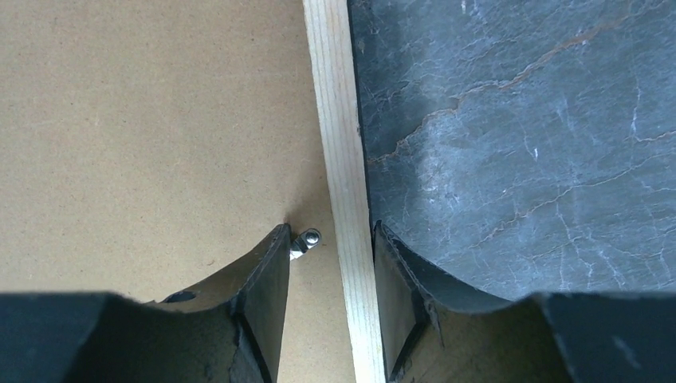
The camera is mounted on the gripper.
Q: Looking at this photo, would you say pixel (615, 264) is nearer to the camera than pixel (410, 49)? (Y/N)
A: N
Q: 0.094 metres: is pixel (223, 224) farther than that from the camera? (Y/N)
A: Y
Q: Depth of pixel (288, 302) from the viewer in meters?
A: 0.169
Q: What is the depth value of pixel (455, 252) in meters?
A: 0.159
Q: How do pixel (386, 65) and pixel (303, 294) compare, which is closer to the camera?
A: pixel (386, 65)
